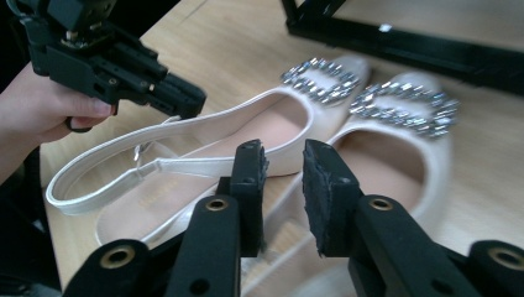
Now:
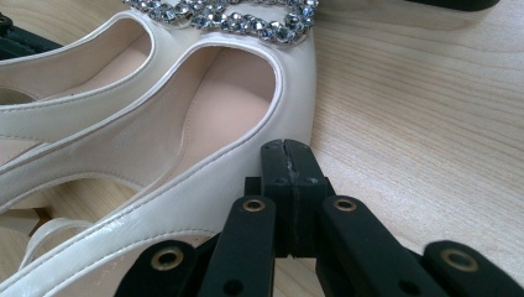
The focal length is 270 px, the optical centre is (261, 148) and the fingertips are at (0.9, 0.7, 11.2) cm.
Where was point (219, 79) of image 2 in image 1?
[356, 149]
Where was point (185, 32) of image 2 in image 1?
[333, 110]
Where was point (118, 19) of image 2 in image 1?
[273, 92]
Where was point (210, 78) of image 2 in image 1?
[348, 146]
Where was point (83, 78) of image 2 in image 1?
[234, 129]
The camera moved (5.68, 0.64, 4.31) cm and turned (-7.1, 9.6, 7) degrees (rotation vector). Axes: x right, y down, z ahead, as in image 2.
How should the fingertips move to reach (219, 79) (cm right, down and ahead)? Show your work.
In image 1: (356, 149)
Lens distortion: small
Without the rotation = (356, 149) rotated by (7.1, -9.6, -7) degrees = (306, 108)
Parallax in x = 306 − 219 = 87 px
Pixels from centre = 306 − 261 = 45 px
Depth = (focal length × move right − pixels from centre × move ahead) / parallax = (270 × 5.68 − 45 × 4.31) / 87 = (1533.6 − 193.95) / 87 = 1339.65 / 87 = 15.4 cm
Right of the camera = (x − centre x) × depth / focal length = (219 − 261) × 15.4 / 270 = -2.4 cm
Down from the camera = (y − centre y) × depth / focal length = (79 − 148) × 15.4 / 270 = -3.9 cm
Offset = (right, down, depth) − fingertips = (-2.4, -3.9, 15.4) − (0.9, 0.7, 11.2) = (-3.3, -4.6, 4.2) cm
Would closing now pinch that exact spot? no
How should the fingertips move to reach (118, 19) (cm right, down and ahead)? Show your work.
In image 1: (273, 92)
Lens distortion: small
Without the rotation = (273, 92) rotated by (7.1, -9.6, -7) degrees = (218, 57)
Parallax in x = 218 − 118 = 100 px
Pixels from centre = 218 − 261 = -43 px
Depth = (focal length × move right − pixels from centre × move ahead) / parallax = (270 × 5.68 − (-43) × 4.31) / 100 = (1533.6 − (-185.33)) / 100 = 1718.93 / 100 = 17.2 cm
Right of the camera = (x − centre x) × depth / focal length = (118 − 261) × 17.2 / 270 = -9.1 cm
Down from the camera = (y − centre y) × depth / focal length = (19 − 148) × 17.2 / 270 = -8.2 cm
Offset = (right, down, depth) − fingertips = (-9.1, -8.2, 17.2) − (0.9, 0.7, 11.2) = (-10.0, -8.9, 6.0) cm
Would closing now pinch that exact spot? no
